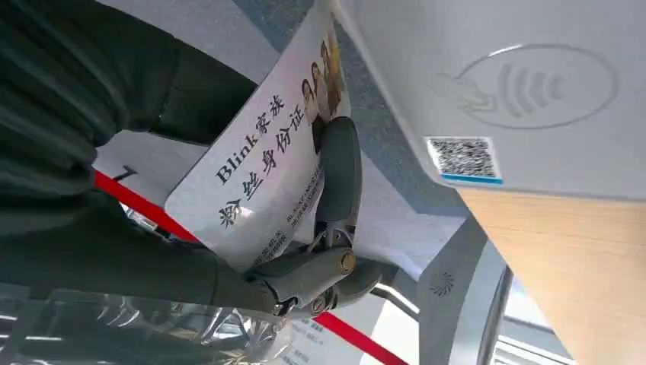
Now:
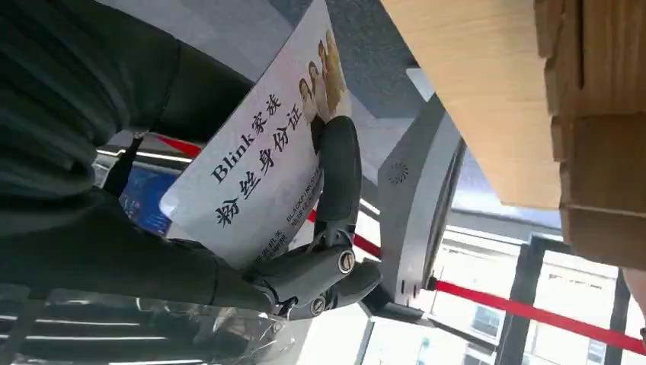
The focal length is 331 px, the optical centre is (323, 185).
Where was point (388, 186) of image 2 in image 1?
[431, 296]
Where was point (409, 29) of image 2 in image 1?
[494, 225]
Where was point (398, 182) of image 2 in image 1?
[442, 294]
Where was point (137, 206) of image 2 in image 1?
hidden
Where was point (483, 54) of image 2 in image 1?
[597, 267]
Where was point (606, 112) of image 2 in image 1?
out of view
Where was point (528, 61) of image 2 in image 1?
out of view
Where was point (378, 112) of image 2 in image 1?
[420, 208]
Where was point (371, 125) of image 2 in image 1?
[411, 218]
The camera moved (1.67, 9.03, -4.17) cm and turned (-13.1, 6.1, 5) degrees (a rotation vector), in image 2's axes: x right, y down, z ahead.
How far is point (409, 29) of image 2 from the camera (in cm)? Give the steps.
In image 1: (494, 225)
Lens distortion: small
With the camera's turn undone = (494, 225) rotated by (13.1, -6.1, -5) degrees = (451, 136)
Disparity in y = 136 - 29 = 107 px
Pixels from centre = 136 - 185 = -49 px
Depth = (focal length · move down - pixels from centre · move ahead) / disparity = (331 · 9.03 - (-49) · (-4.17)) / 107 = (2988.93 - 204.33) / 107 = 2784.6 / 107 = 26.0 cm
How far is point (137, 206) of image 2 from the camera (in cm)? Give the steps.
In image 1: hidden, so can't triangulate
Depth ≈ 639.9 cm
